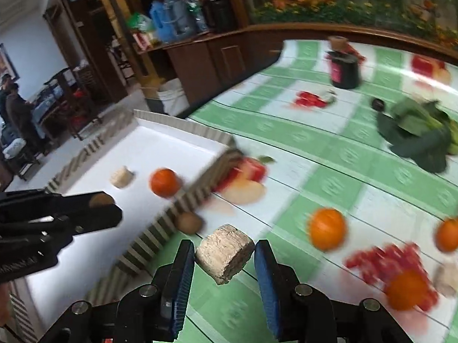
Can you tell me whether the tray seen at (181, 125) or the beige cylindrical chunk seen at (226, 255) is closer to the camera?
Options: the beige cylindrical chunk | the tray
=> the beige cylindrical chunk
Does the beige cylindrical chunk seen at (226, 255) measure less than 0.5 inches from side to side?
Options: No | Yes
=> No
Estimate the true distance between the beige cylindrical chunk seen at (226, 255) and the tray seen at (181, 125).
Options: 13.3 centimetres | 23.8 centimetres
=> 23.8 centimetres
